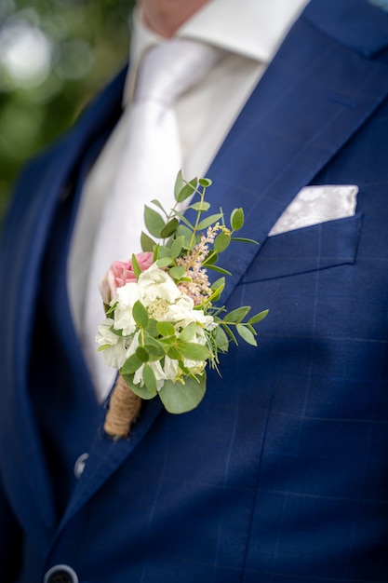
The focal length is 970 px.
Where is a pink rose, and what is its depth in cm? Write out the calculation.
Pixel: (122, 275)
Edge pixels: (100, 293), (150, 251)
Size in pixels = sqrt((150 - 100)**2 + (293 - 251)**2) = 65 px
Real size ~ 3.6 cm
Distance = focal length * real size / size in pixels = 970 * 3.6 / 65 = 53.7 cm
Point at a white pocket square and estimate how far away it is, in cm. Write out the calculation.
Pixel: (317, 207)
Edge pixels: (268, 234), (357, 191)
Size in pixels = sqrt((357 - 268)**2 + (234 - 191)**2) = 99 px
Real size ~ 6.7 cm
Distance = focal length * real size / size in pixels = 970 * 6.7 / 99 = 65.6 cm
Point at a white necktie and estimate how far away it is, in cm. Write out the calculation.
Pixel: (141, 173)
Edge pixels: (100, 397), (183, 39)
Size in pixels = sqrt((183 - 100)**2 + (397 - 39)**2) = 367 px
Real size ~ 29.0 cm
Distance = focal length * real size / size in pixels = 970 * 29.0 / 367 = 76.6 cm
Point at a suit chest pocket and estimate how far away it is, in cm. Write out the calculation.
Pixel: (306, 250)
Edge pixels: (241, 281), (359, 231)
Size in pixels = sqrt((359 - 241)**2 + (281 - 231)**2) = 128 px
Real size ~ 8.6 cm
Distance = focal length * real size / size in pixels = 970 * 8.6 / 128 = 65.2 cm
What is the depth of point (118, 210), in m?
0.754
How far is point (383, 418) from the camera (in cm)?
63.4
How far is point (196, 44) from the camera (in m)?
0.804
